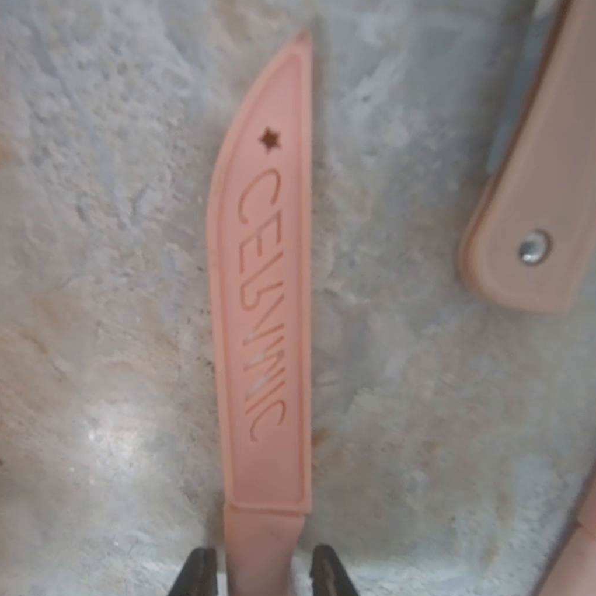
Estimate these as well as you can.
Sideways adjustment for the folded pink knife @ (566, 181)? Round it. Reply in plain English.

With respect to the gripper tips, the lateral displacement of the folded pink knife @ (566, 181) is 5 cm to the right.

For the gripper to line up with the folded pink knife @ (566, 181), what vertical move in the gripper's own frame is needed? Round it. Reply in plain English.

The up/down offset of the folded pink knife @ (566, 181) from the tool axis, in the gripper frame, is 8 cm up.

How far is the sheathed pink knife @ (262, 309) from the fingertips, broken down into sideways, up-down and forward-back? Round it. Reply in plain English.

Using the gripper's own axes, the move from the fingertips to the sheathed pink knife @ (262, 309) is 0 cm to the left, 6 cm up and 1 cm forward.

How far should I advance the hand so its fingertips are level with the folded pink knife @ (566, 181)? Round it. Reply in plain English.

The forward offset of the folded pink knife @ (566, 181) from the gripper's fingertips along the gripper's pointing direction is 1 cm.

